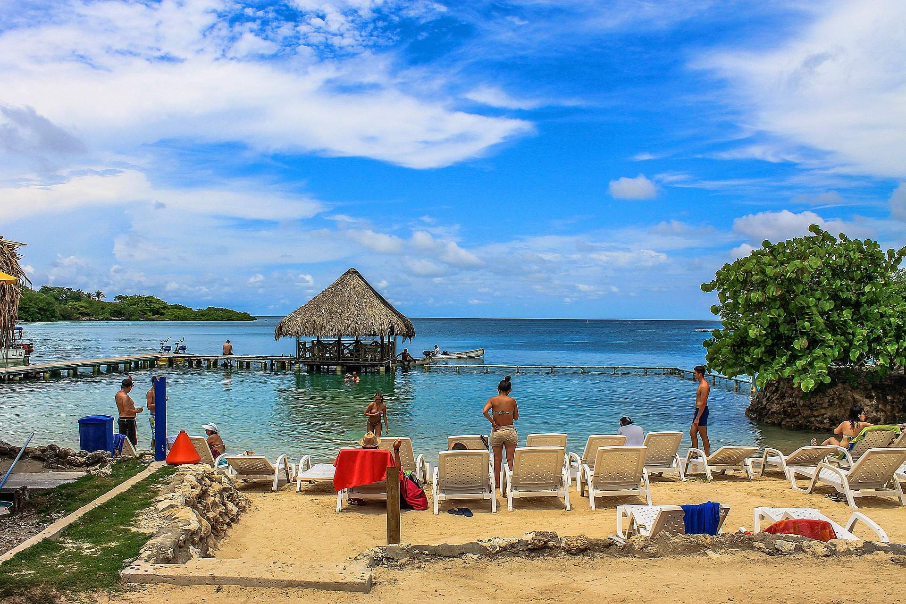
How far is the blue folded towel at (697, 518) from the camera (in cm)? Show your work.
Edge pixels: (680, 506), (720, 506)
Physical size ≈ 34.9 cm
Apparent size = 720 - 680 = 40 px
Focal length ≈ 590 px
Distance from the camera = focal length · physical size / apparent size = 590 · 34.9 / 40 = 514.8 cm
